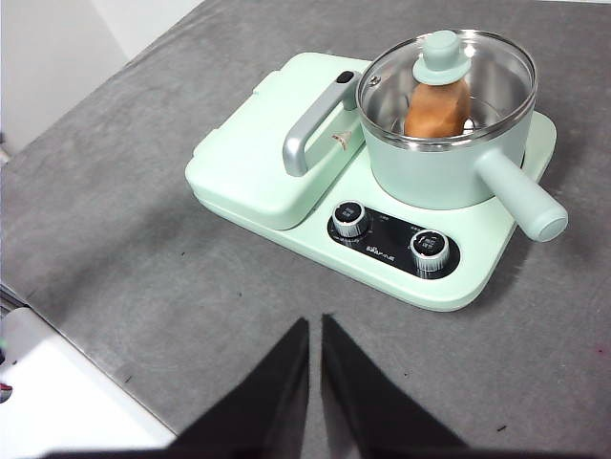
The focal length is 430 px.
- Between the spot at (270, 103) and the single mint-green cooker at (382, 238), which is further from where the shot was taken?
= spot at (270, 103)
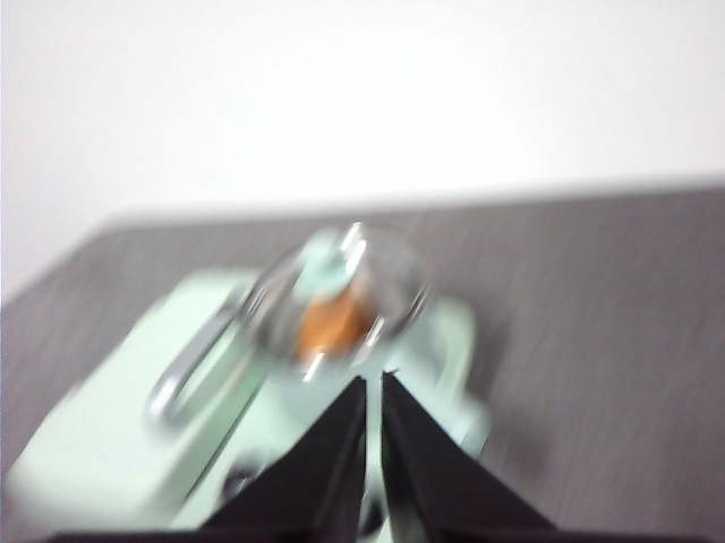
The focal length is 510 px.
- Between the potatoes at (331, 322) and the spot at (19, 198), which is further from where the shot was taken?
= spot at (19, 198)
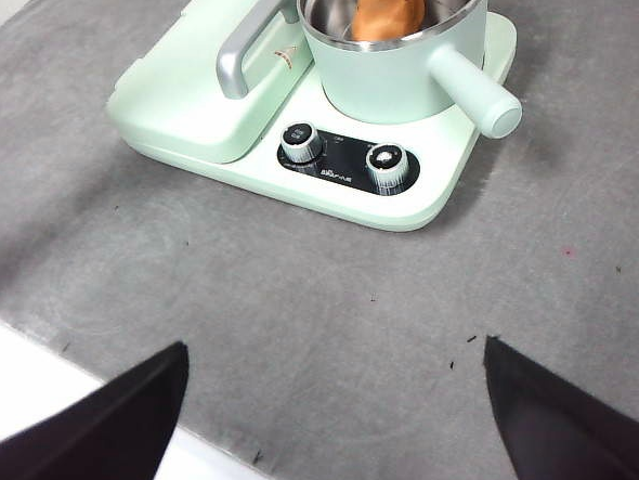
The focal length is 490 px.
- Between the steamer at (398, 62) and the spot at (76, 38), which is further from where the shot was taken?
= spot at (76, 38)
